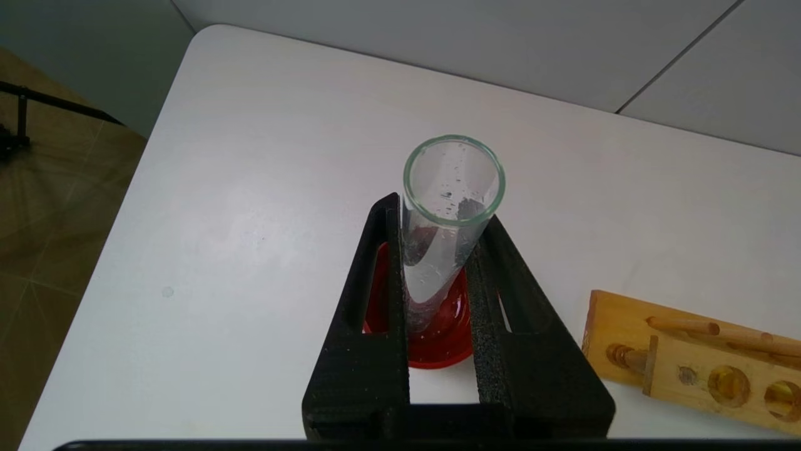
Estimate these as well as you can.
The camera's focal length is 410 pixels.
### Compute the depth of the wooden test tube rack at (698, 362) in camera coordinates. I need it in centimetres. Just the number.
22.5

